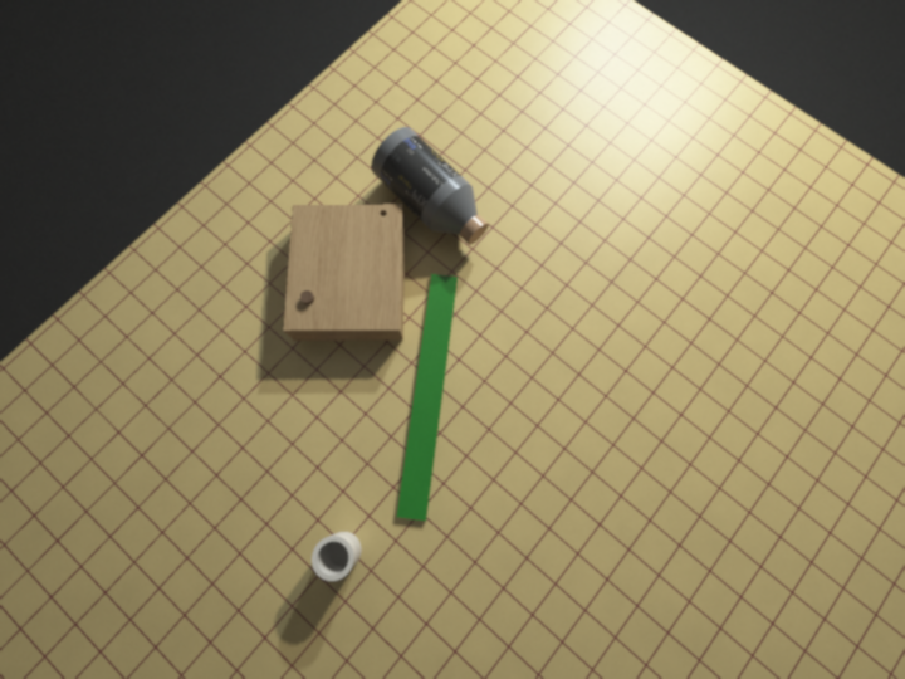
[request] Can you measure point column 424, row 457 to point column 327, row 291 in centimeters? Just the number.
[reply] 19.3
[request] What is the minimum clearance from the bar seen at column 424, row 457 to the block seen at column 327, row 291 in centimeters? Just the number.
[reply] 2.0
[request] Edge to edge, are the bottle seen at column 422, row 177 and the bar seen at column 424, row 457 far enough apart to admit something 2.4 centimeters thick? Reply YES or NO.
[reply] YES.
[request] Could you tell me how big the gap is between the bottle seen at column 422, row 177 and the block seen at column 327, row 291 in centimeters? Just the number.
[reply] 0.5
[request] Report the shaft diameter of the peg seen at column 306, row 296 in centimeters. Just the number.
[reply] 1.3
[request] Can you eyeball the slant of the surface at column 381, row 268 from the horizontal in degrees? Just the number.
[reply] 0
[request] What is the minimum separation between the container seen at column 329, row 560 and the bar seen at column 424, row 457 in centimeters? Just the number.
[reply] 4.2
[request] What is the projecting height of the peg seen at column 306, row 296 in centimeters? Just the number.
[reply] 0.7
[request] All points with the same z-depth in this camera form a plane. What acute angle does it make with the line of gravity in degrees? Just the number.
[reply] 75
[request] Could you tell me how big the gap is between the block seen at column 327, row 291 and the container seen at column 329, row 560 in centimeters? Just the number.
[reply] 19.0
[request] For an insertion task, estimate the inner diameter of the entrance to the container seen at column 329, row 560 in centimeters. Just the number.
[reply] 2.8
